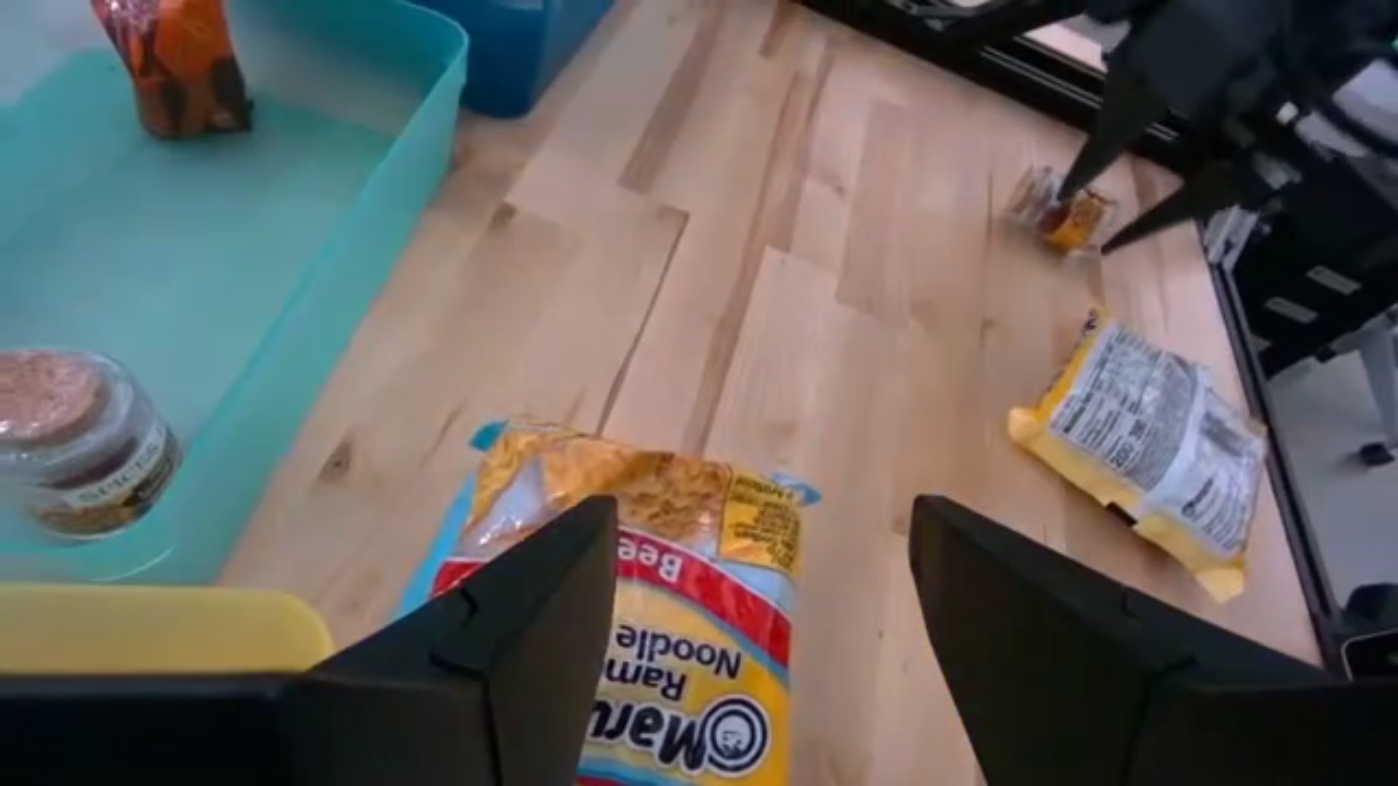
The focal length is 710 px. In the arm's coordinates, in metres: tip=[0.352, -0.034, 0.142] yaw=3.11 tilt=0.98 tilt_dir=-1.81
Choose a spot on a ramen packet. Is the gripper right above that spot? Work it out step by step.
Ramen packet: at (645, 601)
Spot straight below the gripper: (627, 681)
Error right in the image ≈ 0.004 m
Error up in the image ≈ 0.022 m
Image right, in the arm's axes = (cos(yaw), sin(yaw)) = (cos(3.11), sin(3.11)) = (-1.000, 0.032)
Image up, in the arm's axes = (-sin(yaw), cos(yaw)) = (-0.032, -1.000)
Move = error right · image right + error up · image up = 0.004 · (-1.000, 0.032) + 0.022 · (-0.032, -1.000) = (-0.005, -0.022) m
Goal = tip + move = (0.352, -0.034) + (-0.005, -0.022) = (0.347, -0.056) m
Distance to move = √((-0.005)² + (-0.022)²) = 0.023 m
Lined up (within 0.02 m)? 0.023 ≥ 0.02, so no
